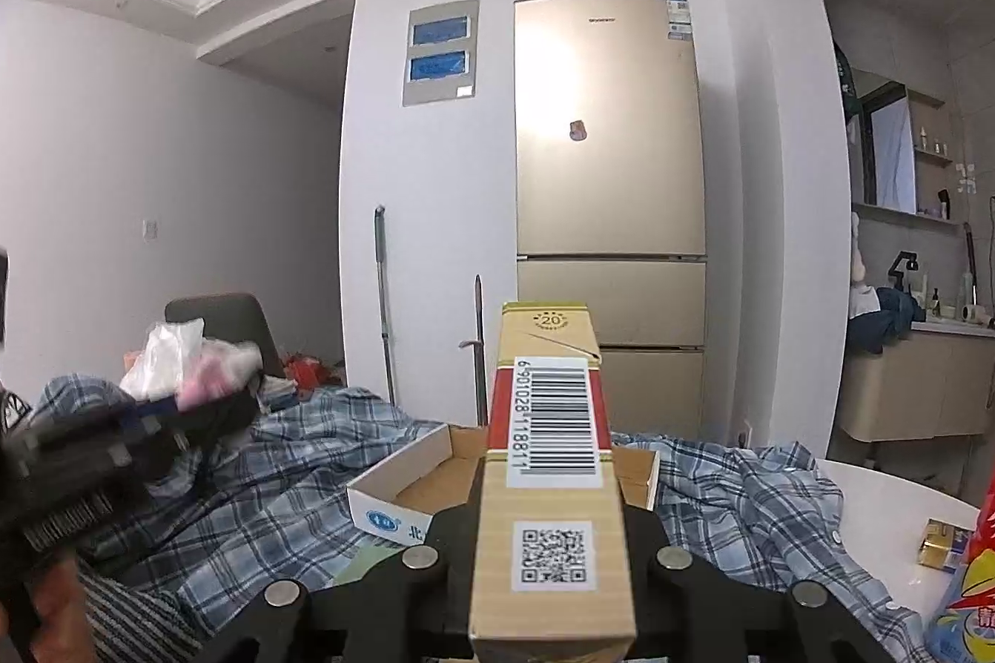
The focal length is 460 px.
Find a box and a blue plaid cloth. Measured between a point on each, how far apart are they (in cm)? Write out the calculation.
Box: at (550, 589), depth: about 6.0 cm
Blue plaid cloth: at (270, 515), depth: about 33.1 cm
Difference across the image: about 25.9 cm
Depth difference = 33.1 - 6.0 = 27.1 cm
Total distance = sqrt(difference across the image^2 + depth difference^2) = sqrt(25.9^2 + 27.1^2) = 37.5 cm
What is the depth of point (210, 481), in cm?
35.1
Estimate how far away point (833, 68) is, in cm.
101.6
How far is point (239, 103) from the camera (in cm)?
232.0
